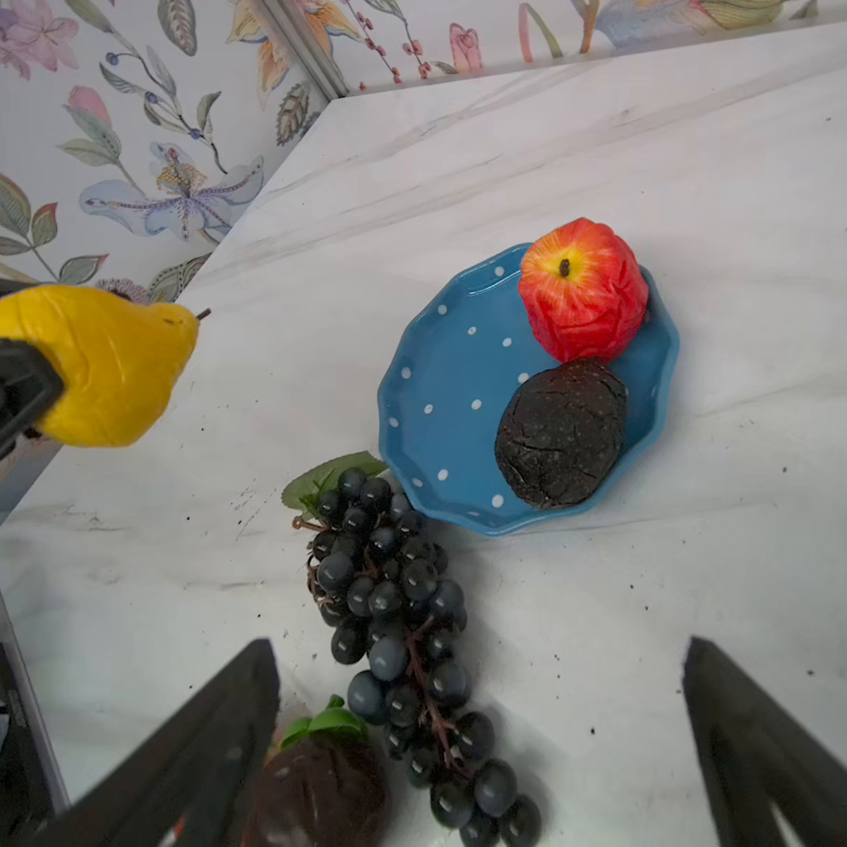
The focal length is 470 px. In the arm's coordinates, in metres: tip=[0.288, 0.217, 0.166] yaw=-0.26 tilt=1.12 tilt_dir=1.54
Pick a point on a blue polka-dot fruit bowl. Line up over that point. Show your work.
Blue polka-dot fruit bowl: pixel (468, 351)
Where the gripper would land: (623, 723)
Gap right in the picture ≈ -0.073 m
Gap up in the picture ≈ 0.211 m
Picture right, in the arm's axes = (cos(yaw), sin(yaw)) = (cos(-0.26), sin(-0.26)) = (0.966, -0.257)
Picture up, in the arm's axes = (-sin(yaw), cos(yaw)) = (0.257, 0.966)
Move = gap right * picture right + gap up * picture up = -0.073 * (0.966, -0.257) + 0.211 * (0.257, 0.966) = (-0.016, 0.223) m
New position = tip + move = (0.288, 0.217) + (-0.016, 0.223) = (0.272, 0.440) m
Length of the move = sqrt((-0.016)^2 + 0.223^2) = 0.224 m
Lined up before moving (within 0.02 m)? 0.224 >= 0.02, so no
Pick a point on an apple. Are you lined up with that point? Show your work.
Apple: pixel (581, 286)
Where the gripper would land: (623, 723)
Gap right in the picture ≈ 0.021 m, after correcting for the viewing angle (in raw pixels, the point is left of the landing spot)
Gap up in the picture ≈ 0.170 m
Picture right, in the arm's axes = (cos(yaw), sin(yaw)) = (cos(-0.26), sin(-0.26)) = (0.966, -0.257)
Picture up, in the arm's axes = (-sin(yaw), cos(yaw)) = (0.257, 0.966)
Move = gap right * picture right + gap up * picture up = 0.021 * (0.966, -0.257) + 0.170 * (0.257, 0.966) = (0.064, 0.159) m
New position = tip + move = (0.288, 0.217) + (0.064, 0.159) = (0.352, 0.376) m
Length of the move = sqrt(0.064^2 + 0.159^2) = 0.171 m
Lined up (within 0.02 m)? 0.171 >= 0.02, so no
